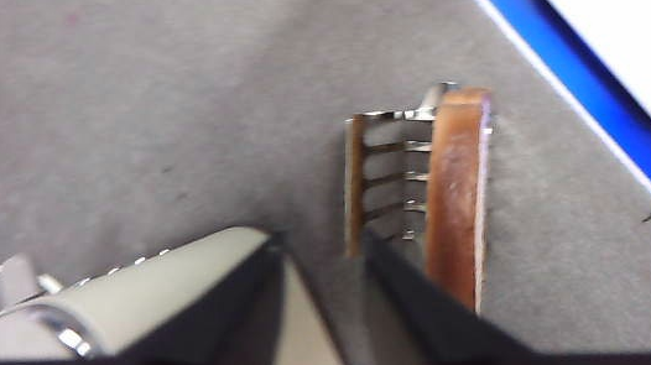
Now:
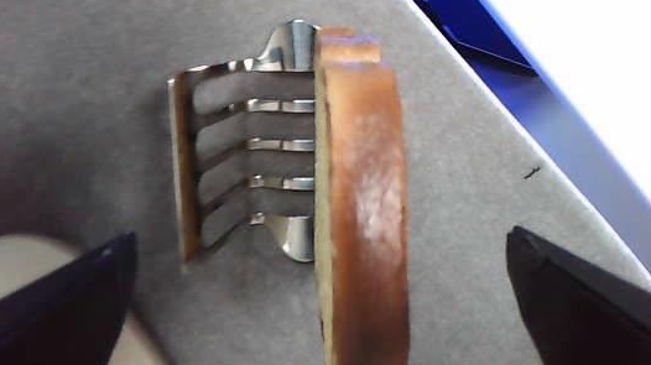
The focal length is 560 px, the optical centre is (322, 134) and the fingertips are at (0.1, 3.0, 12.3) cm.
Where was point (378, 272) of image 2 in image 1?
[453, 231]
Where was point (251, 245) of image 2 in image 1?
[403, 256]
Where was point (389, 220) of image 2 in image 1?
[463, 200]
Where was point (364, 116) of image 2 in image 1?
[455, 136]
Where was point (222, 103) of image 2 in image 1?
[386, 141]
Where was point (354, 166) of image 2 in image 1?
[444, 166]
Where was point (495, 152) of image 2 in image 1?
[615, 196]
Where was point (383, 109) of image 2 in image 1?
[467, 132]
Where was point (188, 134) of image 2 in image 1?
[358, 159]
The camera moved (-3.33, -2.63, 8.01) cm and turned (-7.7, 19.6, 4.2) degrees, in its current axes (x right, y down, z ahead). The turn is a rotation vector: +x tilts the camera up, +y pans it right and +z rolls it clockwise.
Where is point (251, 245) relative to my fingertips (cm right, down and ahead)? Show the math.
In image 1: (403, 256)
Lens distortion: small
Corrected for the turn = (403, 256) rotated by (7.7, -19.6, -4.2) degrees = (216, 180)
Parallax in y = 180 - 245 = -65 px
Pixels from centre = 180 - 134 = 46 px
Depth = (focal length · move down - pixels from centre · move ahead) / parallax = (560 · (-2.63) - 46 · 8.01) / (-65) = (-1472.8 - 368.46) / (-65) = -1841.26 / (-65) = 28.3 cm
Right of the camera = (x - centre x) · depth / focal length = (251 - 322) · 28.3 / 560 = -3.6 cm
Down from the camera = (y - centre y) · depth / focal length = (245 - 134) · 28.3 / 560 = 5.6 cm
Offset = (right, down, depth) - fingertips = (-3.6, 5.6, 28.3) - (0.1, 3.0, 12.3) = (-3.7, 2.6, 16.0) cm
Between the fingers? no
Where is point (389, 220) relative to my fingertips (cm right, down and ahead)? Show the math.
In image 1: (463, 200)
Lens distortion: small
Corrected for the turn = (463, 200) rotated by (7.7, -19.6, -4.2) degrees = (270, 120)
Parallax in x = 270 - 389 = -119 px
Pixels from centre = 270 - 322 = -52 px
Depth = (focal length · move right - pixels from centre · move ahead) / parallax = (560 · (-3.33) - (-52) · 8.01) / (-119) = (-1864.8 - (-416.52)) / (-119) = -1448.28 / (-119) = 12.2 cm
Right of the camera = (x - centre x) · depth / focal length = (389 - 322) · 12.2 / 560 = 1.5 cm
Down from the camera = (y - centre y) · depth / focal length = (220 - 134) · 12.2 / 560 = 1.9 cm
Offset = (right, down, depth) - fingertips = (1.5, 1.9, 12.2) - (0.1, 3.0, 12.3) = (1.4, -1.1, -0.1) cm
Between the fingers? maybe
